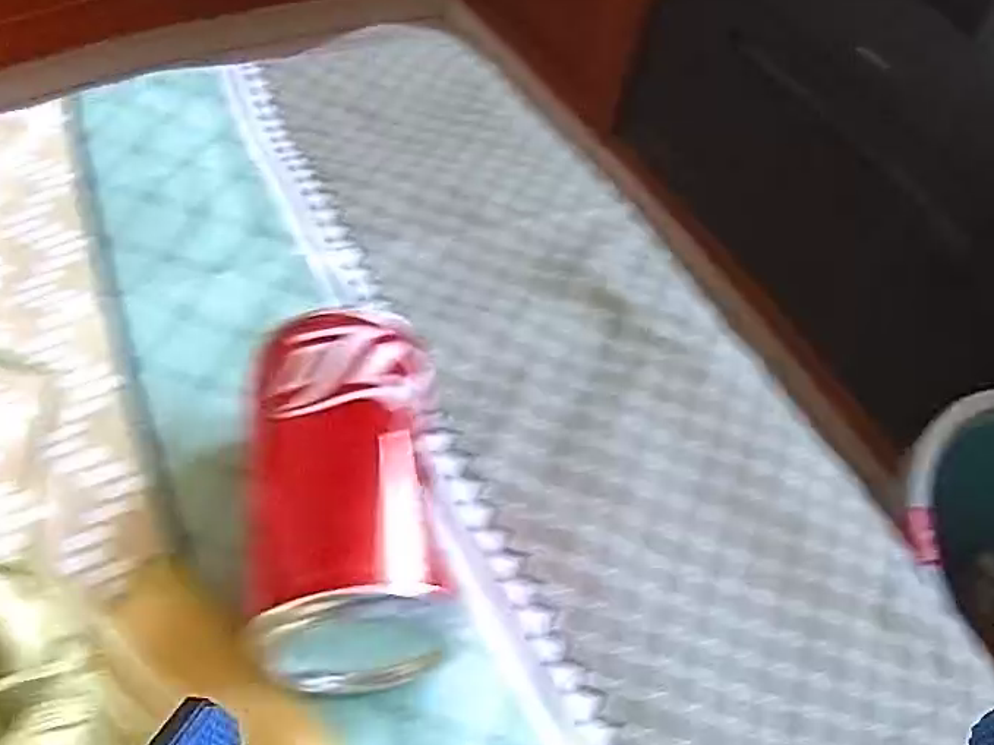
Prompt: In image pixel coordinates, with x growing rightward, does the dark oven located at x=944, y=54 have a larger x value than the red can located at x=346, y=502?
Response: Yes

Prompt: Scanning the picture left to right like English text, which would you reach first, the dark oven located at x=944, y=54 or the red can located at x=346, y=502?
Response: The red can

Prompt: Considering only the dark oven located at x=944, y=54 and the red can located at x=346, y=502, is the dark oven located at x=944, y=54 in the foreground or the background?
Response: The background

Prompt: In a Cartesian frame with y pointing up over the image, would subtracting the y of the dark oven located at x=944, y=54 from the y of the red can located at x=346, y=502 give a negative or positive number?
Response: Negative

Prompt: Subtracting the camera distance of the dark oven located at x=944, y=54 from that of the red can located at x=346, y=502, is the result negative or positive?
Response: Negative

